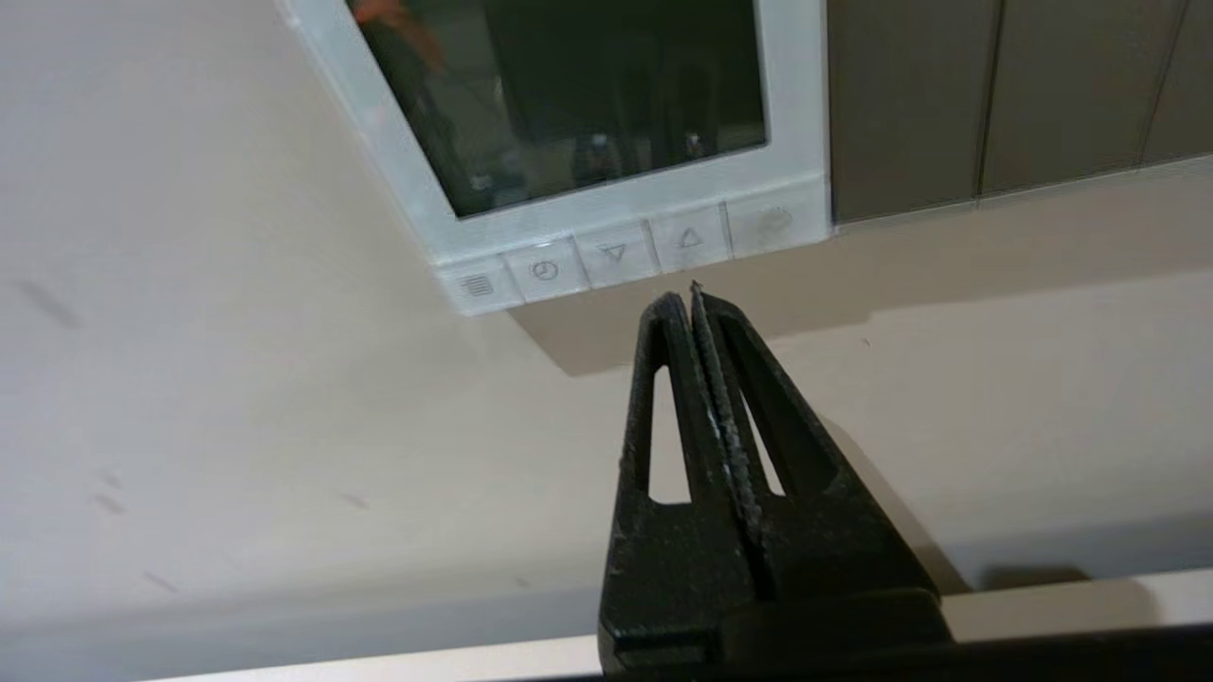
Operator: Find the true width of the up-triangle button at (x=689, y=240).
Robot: 1.5 centimeters.
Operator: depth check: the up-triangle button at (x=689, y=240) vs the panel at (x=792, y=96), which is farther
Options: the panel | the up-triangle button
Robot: the up-triangle button
